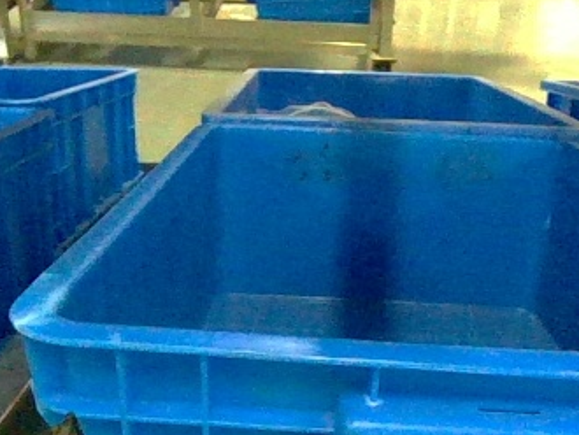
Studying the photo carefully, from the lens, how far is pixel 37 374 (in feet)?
0.74

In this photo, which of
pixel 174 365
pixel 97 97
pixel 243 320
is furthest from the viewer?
pixel 97 97

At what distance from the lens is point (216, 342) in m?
0.21

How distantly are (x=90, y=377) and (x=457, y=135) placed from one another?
461mm

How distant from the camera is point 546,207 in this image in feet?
2.06

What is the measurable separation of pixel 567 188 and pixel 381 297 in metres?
0.19

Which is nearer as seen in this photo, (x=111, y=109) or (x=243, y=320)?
(x=243, y=320)

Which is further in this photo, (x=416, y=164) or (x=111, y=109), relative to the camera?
(x=111, y=109)

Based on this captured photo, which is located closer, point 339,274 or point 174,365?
point 174,365

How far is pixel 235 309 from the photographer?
62.6 centimetres

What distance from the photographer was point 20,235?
0.58 metres

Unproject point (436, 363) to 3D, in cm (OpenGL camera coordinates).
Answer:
(4.4, -4.4, -20.8)

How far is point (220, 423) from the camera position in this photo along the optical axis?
0.22 m

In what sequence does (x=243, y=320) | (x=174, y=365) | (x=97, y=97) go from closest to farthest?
(x=174, y=365), (x=243, y=320), (x=97, y=97)

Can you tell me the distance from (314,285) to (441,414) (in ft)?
1.45

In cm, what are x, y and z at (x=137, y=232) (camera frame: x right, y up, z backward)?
(-7.6, -0.8, -35.2)

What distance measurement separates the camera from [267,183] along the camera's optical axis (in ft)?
2.06

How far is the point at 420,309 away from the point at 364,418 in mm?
442

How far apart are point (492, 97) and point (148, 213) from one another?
703 mm

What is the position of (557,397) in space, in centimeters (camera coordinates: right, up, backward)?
(8.2, -5.6, -21.2)

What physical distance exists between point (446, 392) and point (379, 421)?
23 mm

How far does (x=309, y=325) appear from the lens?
2.002 ft

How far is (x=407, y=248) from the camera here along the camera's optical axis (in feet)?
2.10
